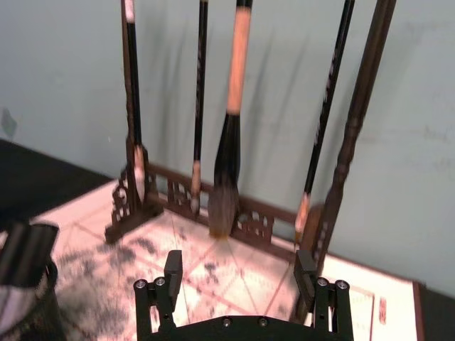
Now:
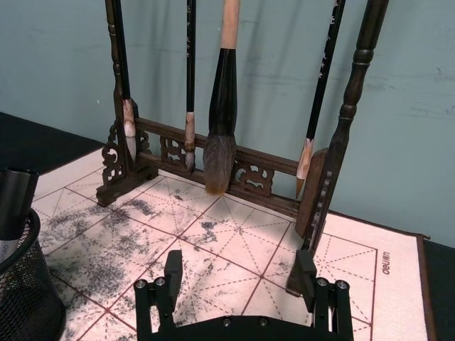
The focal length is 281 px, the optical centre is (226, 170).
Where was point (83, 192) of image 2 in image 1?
[92, 229]
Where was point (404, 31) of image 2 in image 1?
[394, 93]
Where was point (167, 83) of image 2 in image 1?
[175, 126]
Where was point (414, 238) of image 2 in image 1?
[410, 284]
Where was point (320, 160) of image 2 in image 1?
[317, 214]
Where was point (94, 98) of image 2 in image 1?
[106, 136]
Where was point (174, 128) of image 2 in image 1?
[181, 174]
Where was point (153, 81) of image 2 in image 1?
[163, 124]
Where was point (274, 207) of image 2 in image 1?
[273, 251]
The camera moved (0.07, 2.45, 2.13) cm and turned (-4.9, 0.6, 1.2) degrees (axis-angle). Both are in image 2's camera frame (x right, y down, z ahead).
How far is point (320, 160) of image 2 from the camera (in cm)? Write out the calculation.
In image 1: (317, 214)
Lens distortion: small
Corrected for the turn = (317, 214) rotated by (4.9, -0.6, -1.2) degrees = (314, 188)
Shift in y = 188 - 160 = 28 px
Pixels from centre = 188 - 170 = 18 px
Depth = (focal length * move down - pixels from centre * move ahead) / shift = (281 * 2.45 - 18 * 2.13) / 28 = (688.45 - 38.34) / 28 = 650.11 / 28 = 23.2 cm
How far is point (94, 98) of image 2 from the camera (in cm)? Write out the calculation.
In image 1: (106, 136)
Lens distortion: small
Corrected for the turn = (106, 136) rotated by (4.9, -0.6, -1.2) degrees = (100, 114)
Shift in y = 114 - 98 = 16 px
Pixels from centre = 114 - 170 = -56 px
Depth = (focal length * move down - pixels from centre * move ahead) / shift = (281 * 2.45 - (-56) * 2.13) / 16 = (688.45 - (-119.28)) / 16 = 807.73 / 16 = 50.5 cm
